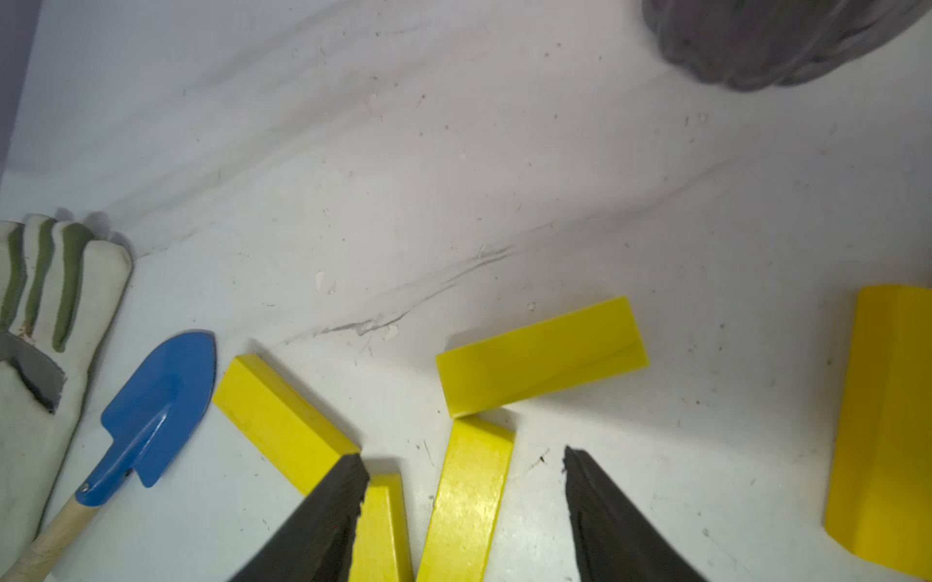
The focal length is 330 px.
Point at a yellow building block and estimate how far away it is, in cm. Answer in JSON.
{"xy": [584, 346], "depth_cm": 14.4}
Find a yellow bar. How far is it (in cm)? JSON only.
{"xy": [380, 548], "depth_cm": 15.9}
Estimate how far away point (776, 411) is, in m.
0.133
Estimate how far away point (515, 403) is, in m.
0.162
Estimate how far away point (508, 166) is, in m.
0.176
